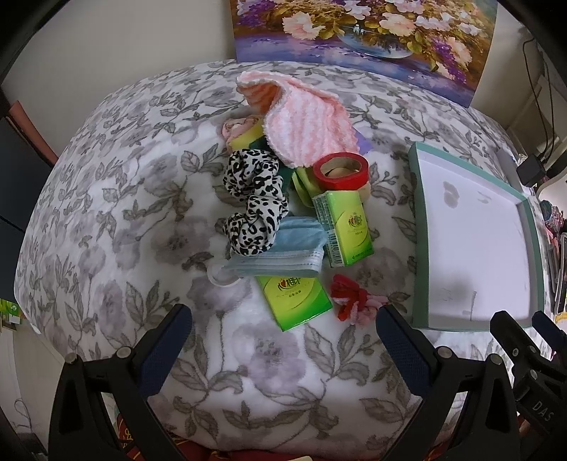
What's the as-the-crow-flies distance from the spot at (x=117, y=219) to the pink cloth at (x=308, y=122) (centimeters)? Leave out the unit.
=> 27.3
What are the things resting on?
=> They are on a table with a grey and white floral covering.
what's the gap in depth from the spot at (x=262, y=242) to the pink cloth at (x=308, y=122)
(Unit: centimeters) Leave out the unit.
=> 2.8
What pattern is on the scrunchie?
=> It is white with black spots.
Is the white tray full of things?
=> No, it's empty.
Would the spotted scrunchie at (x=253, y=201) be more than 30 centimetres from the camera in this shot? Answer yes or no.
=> no
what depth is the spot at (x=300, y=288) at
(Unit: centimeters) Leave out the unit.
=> 17.8
